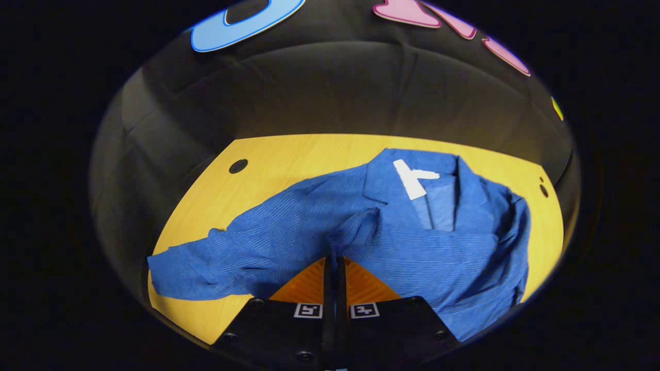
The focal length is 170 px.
Question: From where this photo was taken, how far away is the white neck label at (412, 181)?
Answer: That's 26.1 cm.

Question: Please report the distance between the lens and the blue ribbed-fabric garment at (412, 241).
Answer: 18.5 cm from the camera.

Question: Identify the one closer to the camera: the spot at (250, 287) or the yellow wood-grain table at (288, 159).
Answer: It looks like the spot at (250, 287) is nearer.

Question: Along the viewing direction, how far away is the spot at (435, 143)?
Answer: Depth: 33.6 cm.

Question: Kindly provide the distance between the yellow wood-grain table at (288, 159) and the spot at (243, 246).
Answer: It comes to 22.4 cm.

Question: What is the true 3D distance from the white neck label at (412, 181) to the blue ribbed-fabric garment at (412, 241)?
Answer: The distance is about 12.5 cm.

Question: What distance separates the spot at (435, 143) from the spot at (344, 108)?
Answer: Best guess: 23.8 cm.

